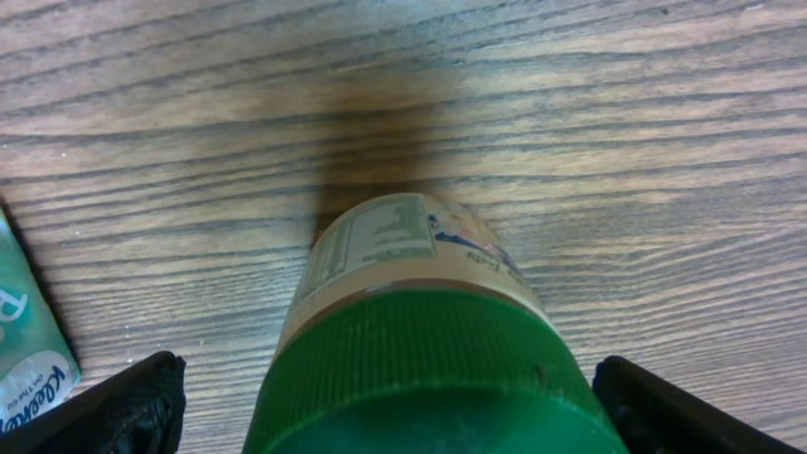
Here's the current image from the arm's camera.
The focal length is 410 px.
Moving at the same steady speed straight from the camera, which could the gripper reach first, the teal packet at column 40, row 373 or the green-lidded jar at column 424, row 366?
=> The green-lidded jar
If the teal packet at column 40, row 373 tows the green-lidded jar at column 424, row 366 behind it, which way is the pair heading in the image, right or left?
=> Left
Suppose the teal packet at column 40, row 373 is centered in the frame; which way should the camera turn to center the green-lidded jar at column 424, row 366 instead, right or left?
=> Right
